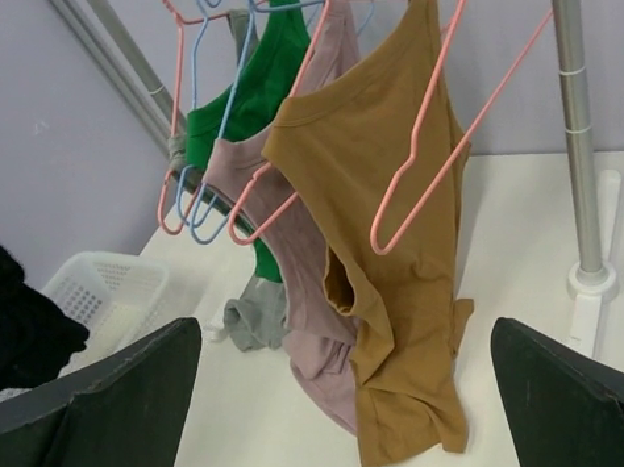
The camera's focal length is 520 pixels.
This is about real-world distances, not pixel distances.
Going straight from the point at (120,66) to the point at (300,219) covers 67.2 centimetres.
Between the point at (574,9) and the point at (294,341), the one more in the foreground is the point at (574,9).
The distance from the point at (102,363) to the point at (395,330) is 54.4 centimetres.
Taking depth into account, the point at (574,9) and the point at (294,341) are 50.6 centimetres apart.
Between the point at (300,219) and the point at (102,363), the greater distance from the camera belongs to the point at (300,219).
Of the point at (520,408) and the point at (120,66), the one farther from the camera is the point at (120,66).
